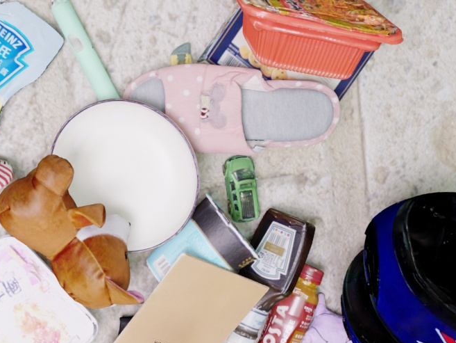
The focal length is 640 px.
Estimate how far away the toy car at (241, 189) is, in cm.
85.8
